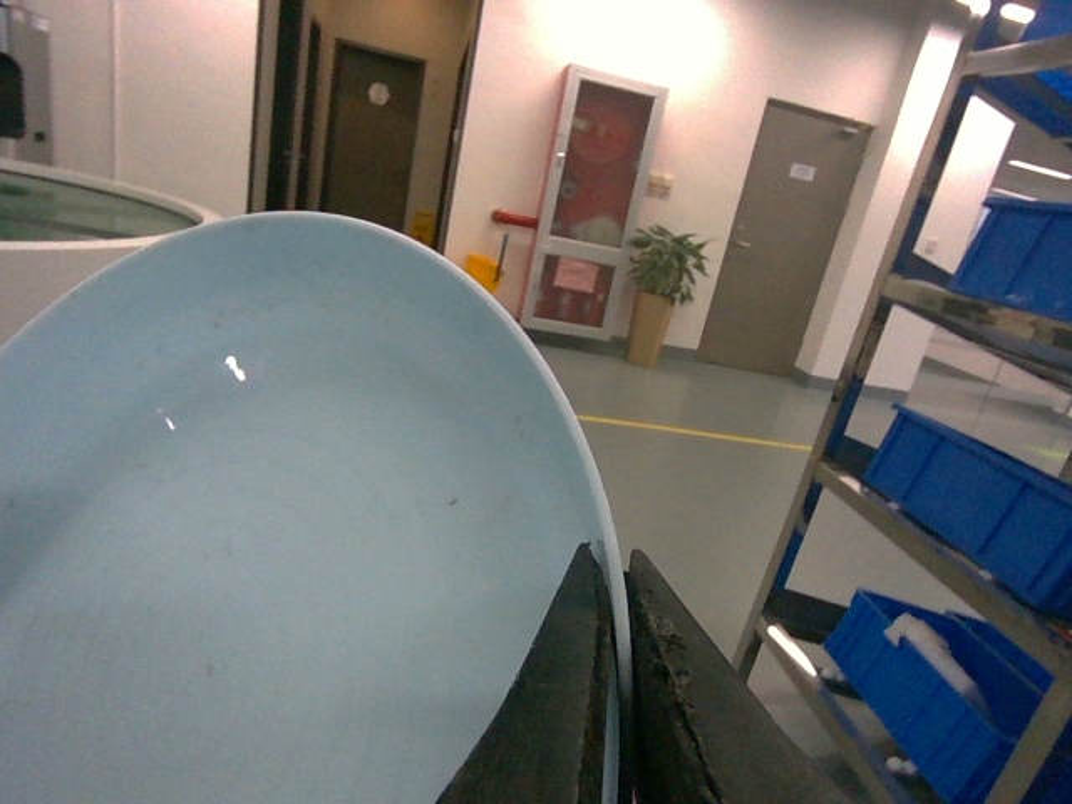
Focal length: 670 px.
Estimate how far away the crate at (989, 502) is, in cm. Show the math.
Physical size ≈ 18.0 cm
Edges: (964, 552), (1012, 458)
Apparent size = √((1012 − 964)² + (552 − 458)²) = 106 px
Depth = focal length × physical size ÷ apparent size = 670 × 18.0 ÷ 106 = 113.8 cm
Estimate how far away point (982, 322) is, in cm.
116.3
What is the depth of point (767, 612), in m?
1.651
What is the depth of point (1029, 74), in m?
1.179
